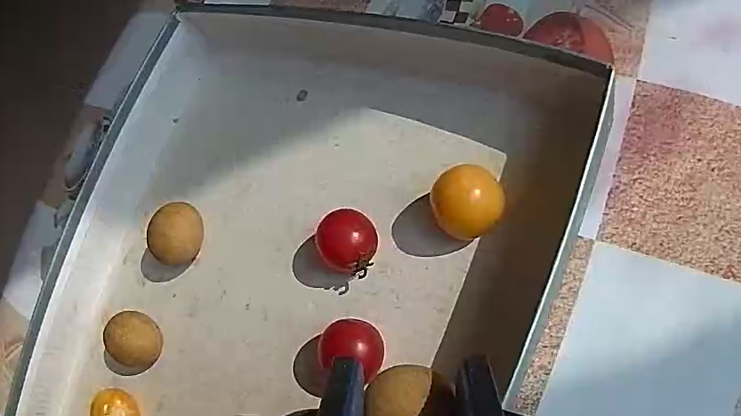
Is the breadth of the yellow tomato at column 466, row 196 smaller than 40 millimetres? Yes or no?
yes
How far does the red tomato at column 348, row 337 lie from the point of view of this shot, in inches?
7 inches
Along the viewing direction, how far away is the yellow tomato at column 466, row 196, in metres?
0.18 metres
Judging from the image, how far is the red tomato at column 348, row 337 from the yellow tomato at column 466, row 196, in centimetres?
6 centimetres
